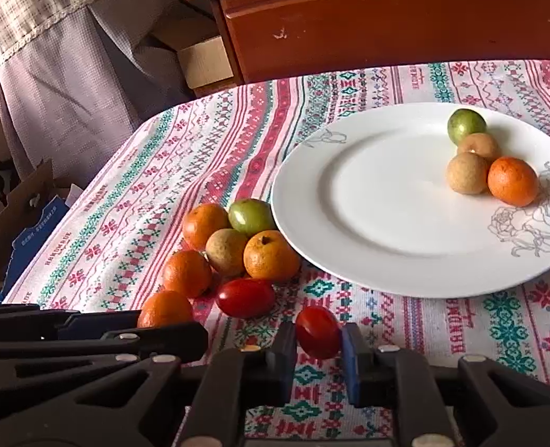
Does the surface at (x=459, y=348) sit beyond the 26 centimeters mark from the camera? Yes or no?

No

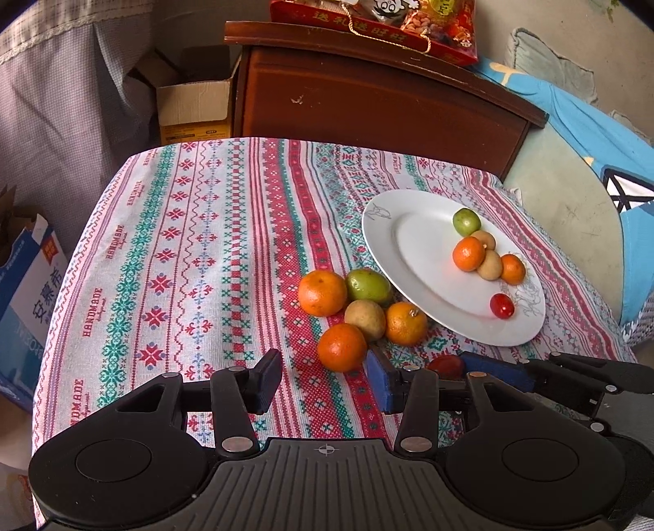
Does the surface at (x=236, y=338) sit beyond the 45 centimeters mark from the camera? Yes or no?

No

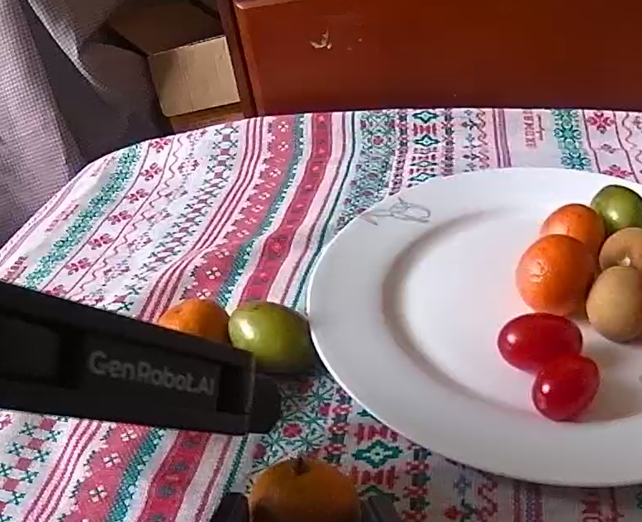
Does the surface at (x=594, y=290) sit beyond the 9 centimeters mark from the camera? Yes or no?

Yes

